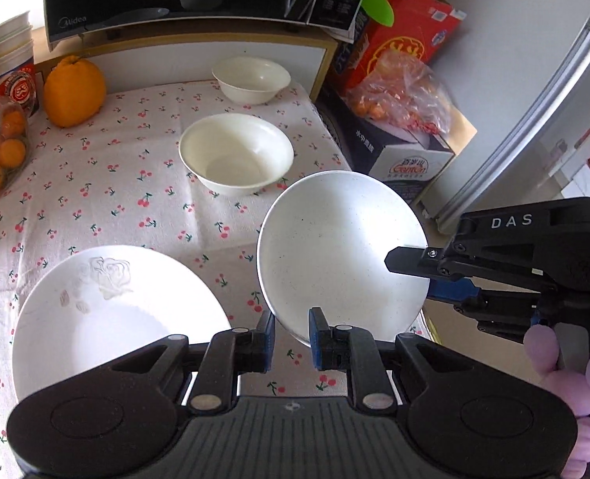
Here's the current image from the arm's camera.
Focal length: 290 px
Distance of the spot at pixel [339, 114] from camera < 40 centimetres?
no
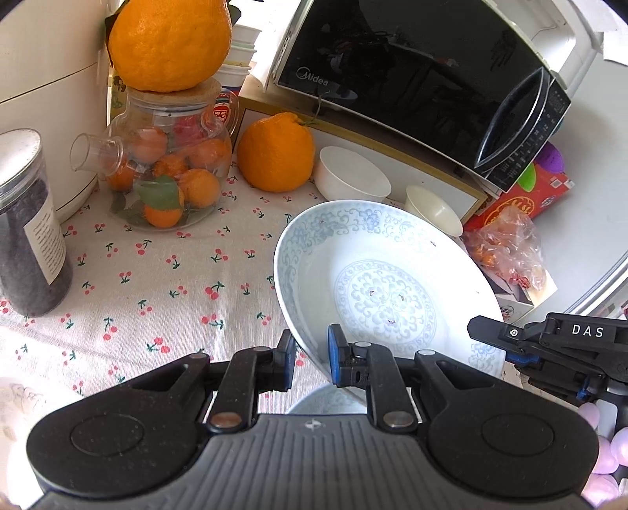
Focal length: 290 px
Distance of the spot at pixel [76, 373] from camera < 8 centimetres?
no
